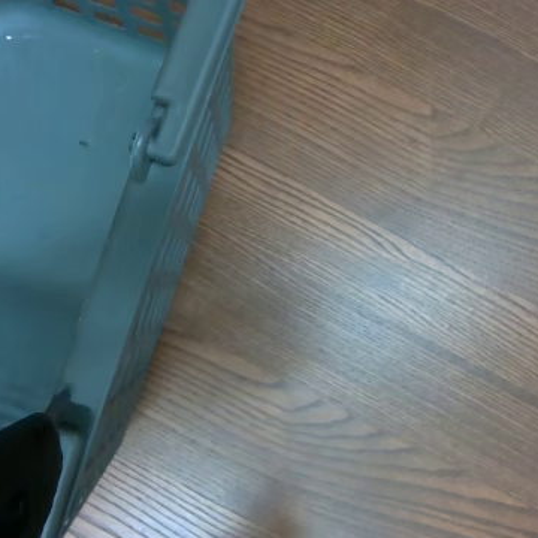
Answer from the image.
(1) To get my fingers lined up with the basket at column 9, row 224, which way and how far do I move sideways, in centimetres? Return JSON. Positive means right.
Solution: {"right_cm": -25.3}
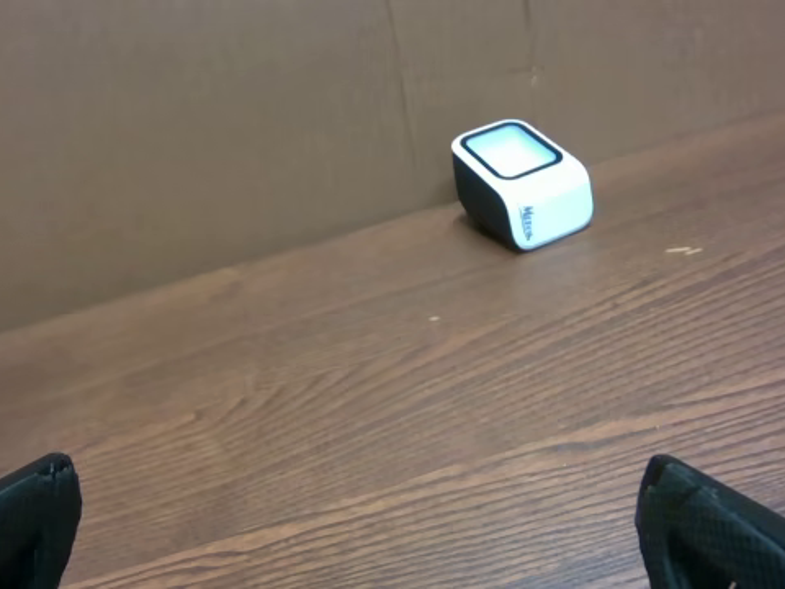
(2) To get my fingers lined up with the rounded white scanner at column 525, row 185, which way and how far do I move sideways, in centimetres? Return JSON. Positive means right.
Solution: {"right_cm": 15.6}
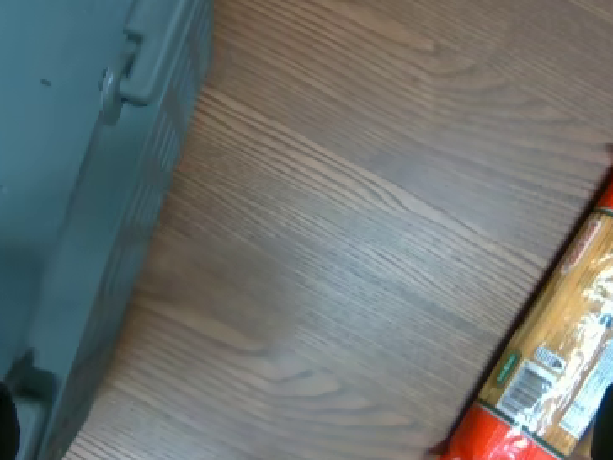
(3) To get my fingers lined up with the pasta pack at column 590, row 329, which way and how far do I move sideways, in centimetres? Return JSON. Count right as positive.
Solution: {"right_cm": 21.9}
